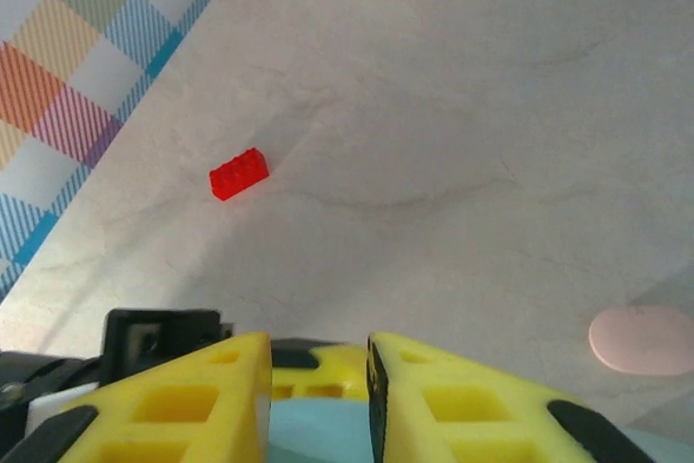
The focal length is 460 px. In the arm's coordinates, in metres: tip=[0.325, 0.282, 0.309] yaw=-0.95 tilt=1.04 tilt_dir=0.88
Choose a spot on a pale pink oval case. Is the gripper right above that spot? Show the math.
Pale pink oval case: at (638, 339)
Where the gripper would land: (488, 422)
Error right in the picture ≈ 0.101 m
Error up in the picture ≈ 0.043 m
Picture right, in the arm's axes = (cos(yaw), sin(yaw)) = (cos(-0.95), sin(-0.95)) = (0.582, -0.813)
Picture up, in the arm's axes = (-sin(yaw), cos(yaw)) = (0.813, 0.582)
Move = error right × picture right + error up × picture up = 0.101 × (0.582, -0.813) + 0.043 × (0.813, 0.582) = (0.094, -0.057) m
Goal = tip + move = (0.325, 0.282) + (0.094, -0.057) = (0.419, 0.225) m
Length of the move = √(0.094² + (-0.057)²) = 0.110 m
Lined up (within 0.02 m)? 0.110 ≥ 0.02, so no
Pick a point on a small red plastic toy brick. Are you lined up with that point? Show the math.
Small red plastic toy brick: at (244, 171)
Where the gripper would land: (488, 422)
Error right in the picture ≈ -0.204 m
Error up in the picture ≈ 0.247 m
Picture right, in the arm's axes = (cos(yaw), sin(yaw)) = (cos(-0.95), sin(-0.95)) = (0.582, -0.813)
Picture up, in the arm's axes = (-sin(yaw), cos(yaw)) = (0.813, 0.582)
Move = error right × picture right + error up × picture up = -0.204 × (0.582, -0.813) + 0.247 × (0.813, 0.582) = (0.082, 0.310) m
Goal = tip + move = (0.325, 0.282) + (0.082, 0.310) = (0.407, 0.592) m
Length of the move = √(0.082² + 0.310²) = 0.321 m
Lined up (within 0.02 m)? 0.321 ≥ 0.02, so no
